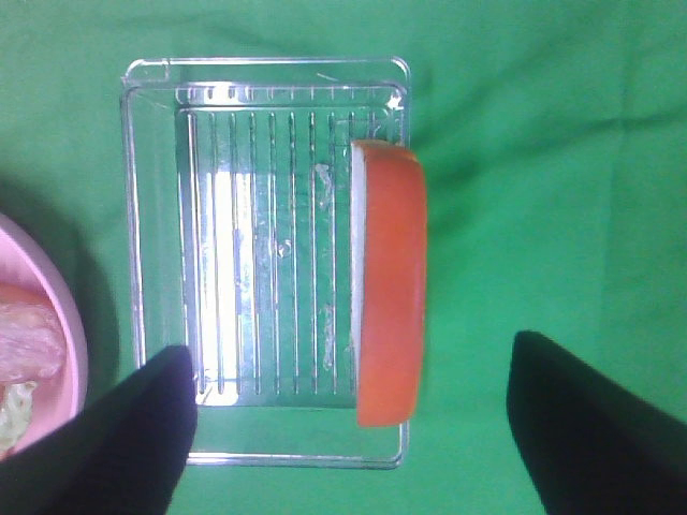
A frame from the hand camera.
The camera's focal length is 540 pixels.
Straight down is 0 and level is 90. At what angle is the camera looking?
10 deg
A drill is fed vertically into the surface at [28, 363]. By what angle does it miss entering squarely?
20 deg
